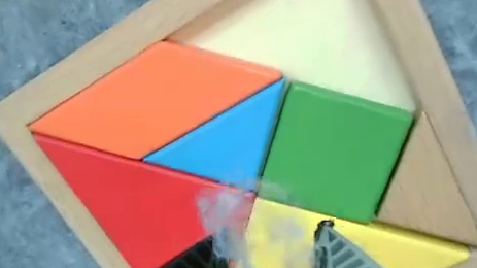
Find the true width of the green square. 3 centimeters
